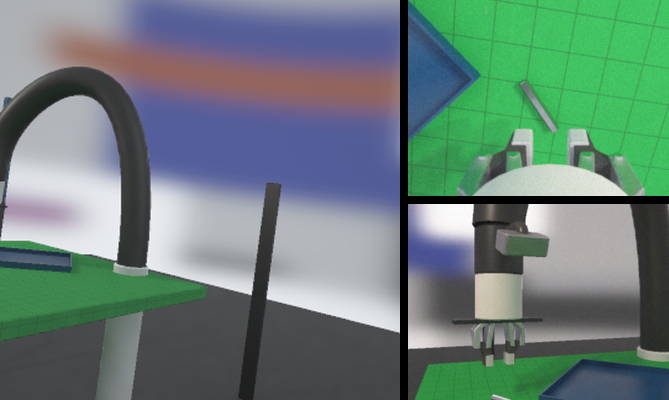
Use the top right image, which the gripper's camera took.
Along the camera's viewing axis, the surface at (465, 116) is 229 millimeters out.
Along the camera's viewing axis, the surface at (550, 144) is 236 millimeters out.
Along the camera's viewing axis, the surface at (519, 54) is 212 millimeters out.
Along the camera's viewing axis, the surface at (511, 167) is 129 millimeters out.
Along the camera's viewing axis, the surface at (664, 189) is 249 millimeters out.
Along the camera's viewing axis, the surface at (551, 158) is 241 millimeters out.
